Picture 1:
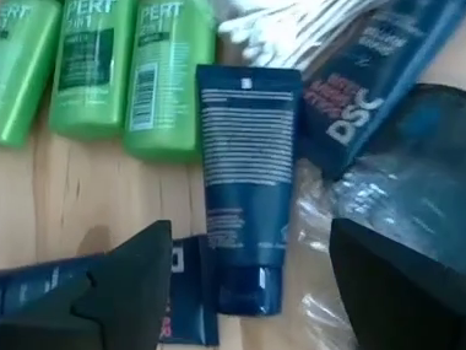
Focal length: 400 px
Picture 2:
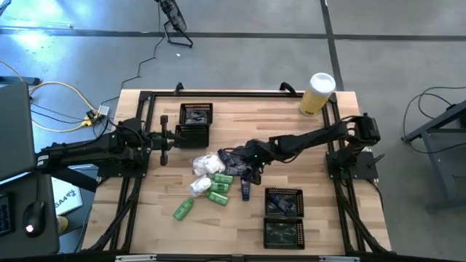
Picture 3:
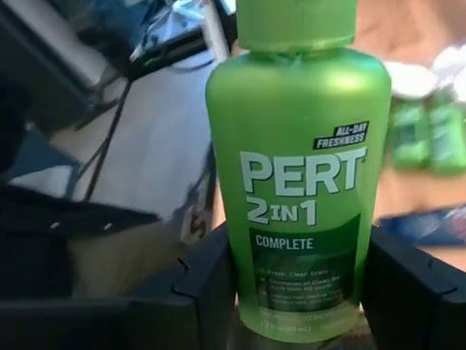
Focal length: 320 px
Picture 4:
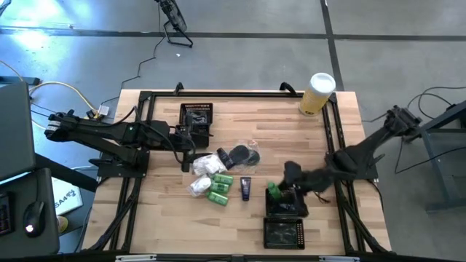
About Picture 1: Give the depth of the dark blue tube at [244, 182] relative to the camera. Roughly 151 mm.
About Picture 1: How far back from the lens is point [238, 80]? Approximately 167 mm.
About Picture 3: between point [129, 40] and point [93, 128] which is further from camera Point [93, 128] is further away.
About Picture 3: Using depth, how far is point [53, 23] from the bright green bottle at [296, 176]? Just about 2841 mm.
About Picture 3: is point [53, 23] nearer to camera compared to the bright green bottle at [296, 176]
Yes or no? no
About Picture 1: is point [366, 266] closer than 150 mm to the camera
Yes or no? yes
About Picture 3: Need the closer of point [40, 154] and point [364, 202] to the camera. That would be point [364, 202].
